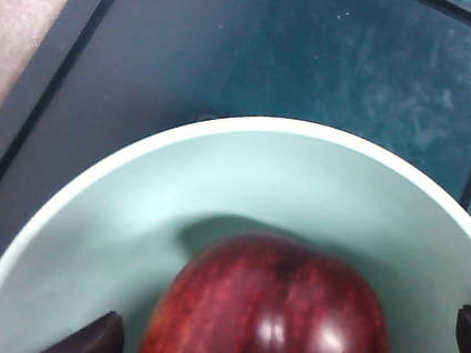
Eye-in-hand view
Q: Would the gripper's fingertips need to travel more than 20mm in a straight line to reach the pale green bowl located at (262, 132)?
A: yes
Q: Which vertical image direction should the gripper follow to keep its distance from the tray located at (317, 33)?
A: down
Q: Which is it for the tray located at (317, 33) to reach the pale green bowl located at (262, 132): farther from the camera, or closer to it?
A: closer
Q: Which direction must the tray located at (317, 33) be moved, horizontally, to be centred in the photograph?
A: left
